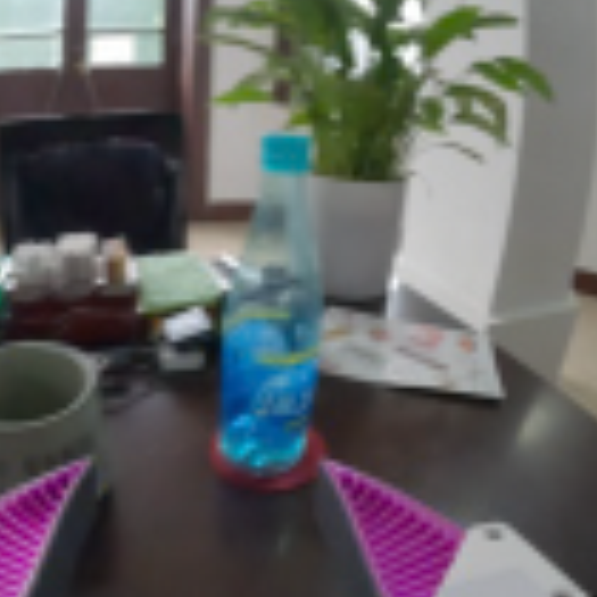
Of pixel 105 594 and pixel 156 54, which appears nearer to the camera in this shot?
pixel 105 594

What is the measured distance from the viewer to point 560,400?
37.1 cm

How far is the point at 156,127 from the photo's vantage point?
1.010 m

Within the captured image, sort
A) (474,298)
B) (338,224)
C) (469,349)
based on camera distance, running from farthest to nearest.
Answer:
1. (474,298)
2. (338,224)
3. (469,349)

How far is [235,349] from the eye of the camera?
0.244 meters

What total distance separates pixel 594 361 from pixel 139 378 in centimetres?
221.5

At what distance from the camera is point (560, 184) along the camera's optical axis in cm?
117.1

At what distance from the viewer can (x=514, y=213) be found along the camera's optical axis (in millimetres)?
1134

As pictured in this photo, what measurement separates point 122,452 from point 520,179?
3.674ft

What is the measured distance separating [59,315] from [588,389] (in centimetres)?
197.3

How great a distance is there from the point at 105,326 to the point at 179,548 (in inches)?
9.86

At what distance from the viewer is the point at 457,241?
130.2 centimetres

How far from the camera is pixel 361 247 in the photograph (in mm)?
603

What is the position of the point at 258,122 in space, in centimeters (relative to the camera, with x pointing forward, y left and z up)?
(332.5, 25.0, 123.0)

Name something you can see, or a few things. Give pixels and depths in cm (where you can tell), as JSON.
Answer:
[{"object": "clear water bottle", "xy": [270, 309]}, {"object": "grey-green cup", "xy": [25, 395], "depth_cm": 24.5}]

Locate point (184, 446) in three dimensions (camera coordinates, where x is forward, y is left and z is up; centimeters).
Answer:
(28.8, 6.6, -9.1)

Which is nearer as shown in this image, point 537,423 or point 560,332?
point 537,423

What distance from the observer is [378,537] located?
4.27 inches
